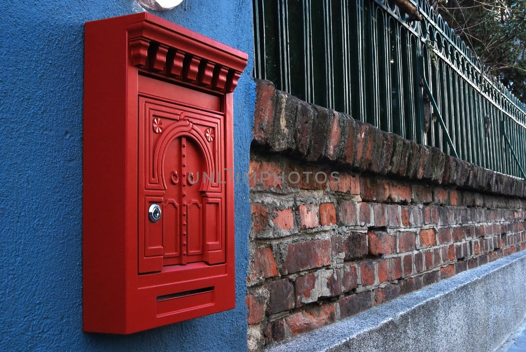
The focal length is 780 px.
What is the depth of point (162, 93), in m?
1.072
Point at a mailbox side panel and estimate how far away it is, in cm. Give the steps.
Location: (104, 176)
Edges: (104, 330), (106, 21)
Span in pixels = √((106 - 104)² + (330 - 21)²) = 309 px
Physical span ≈ 40.9 cm
Distance from the camera = focal length · physical span / span in pixels = 780 · 40.9 / 309 = 103.2 cm
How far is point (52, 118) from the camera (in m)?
1.019
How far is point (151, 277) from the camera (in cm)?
103.2
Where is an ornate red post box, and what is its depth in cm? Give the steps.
Location: (156, 173)
Edges: (156, 325), (159, 18)
Span in pixels = √((159 - 156)² + (325 - 18)²) = 307 px
Physical span ≈ 41.4 cm
Distance from the camera = focal length · physical span / span in pixels = 780 · 41.4 / 307 = 105.2 cm
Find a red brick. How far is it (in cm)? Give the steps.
Location: (263, 111)
Edges: (261, 143), (266, 80)
Span in pixels = √((266 - 261)² + (143 - 80)²) = 63 px
Physical span ≈ 11.4 cm
Distance from the camera = focal length · physical span / span in pixels = 780 · 11.4 / 63 = 141.1 cm
